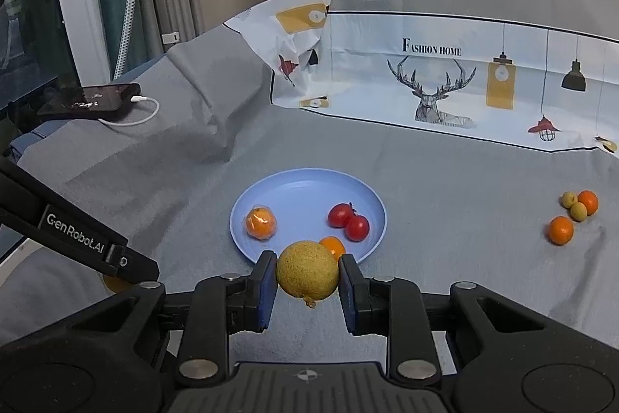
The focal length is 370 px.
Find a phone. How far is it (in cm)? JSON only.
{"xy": [93, 102], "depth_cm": 43.3}
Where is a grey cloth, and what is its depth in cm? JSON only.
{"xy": [470, 207], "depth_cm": 48.3}
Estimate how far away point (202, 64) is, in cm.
55.0
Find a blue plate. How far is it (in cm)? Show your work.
Location: (302, 196)
Edge pixels: (230, 215), (386, 215)
Span in the image = 386 − 230 = 156 px
Physical span ≈ 19.6 cm
Depth = focal length × physical span ÷ span in the image = 370 × 19.6 ÷ 156 = 46.5 cm
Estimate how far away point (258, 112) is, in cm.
68.6
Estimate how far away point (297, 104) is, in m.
0.755
